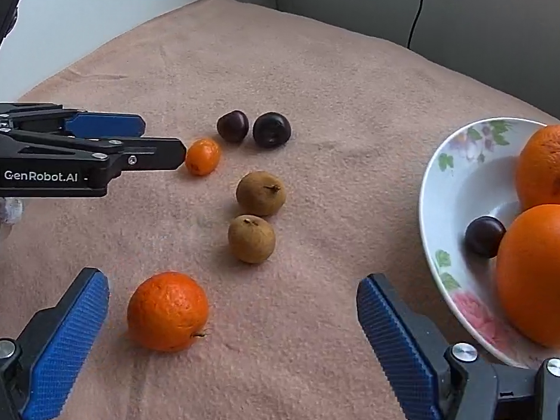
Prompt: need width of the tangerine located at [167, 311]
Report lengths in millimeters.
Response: roughly 38 mm

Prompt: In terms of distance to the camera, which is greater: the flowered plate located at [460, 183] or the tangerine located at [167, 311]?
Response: The flowered plate.

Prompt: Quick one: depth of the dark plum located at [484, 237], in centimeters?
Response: The depth is 16.0 cm.

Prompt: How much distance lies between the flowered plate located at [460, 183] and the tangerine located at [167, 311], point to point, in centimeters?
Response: They're about 18.0 cm apart.

